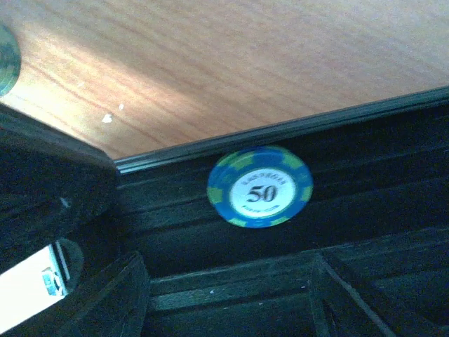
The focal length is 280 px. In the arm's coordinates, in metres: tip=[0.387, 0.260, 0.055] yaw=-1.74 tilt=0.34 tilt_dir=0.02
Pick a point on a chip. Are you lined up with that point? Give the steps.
Chip: pixel (261, 185)
Going straight down, the gripper lands at: (233, 229)
Offset right in the image ≈ 0.012 m
Offset up in the image ≈ 0.024 m
Image right, in the arm's axes = (cos(yaw), sin(yaw)) = (cos(-1.74), sin(-1.74)) = (-0.168, -0.986)
Image up, in the arm's axes = (-sin(yaw), cos(yaw)) = (0.986, -0.168)
Move = offset right * image right + offset up * image up = 0.012 * (-0.168, -0.986) + 0.024 * (0.986, -0.168) = (0.022, -0.016) m
New position = tip + move = (0.387, 0.260) + (0.022, -0.016) = (0.409, 0.244) m
Length of the move = sqrt(0.022^2 + (-0.016)^2) = 0.027 m
Lined up (within 0.02 m)? 0.027 >= 0.02, so no
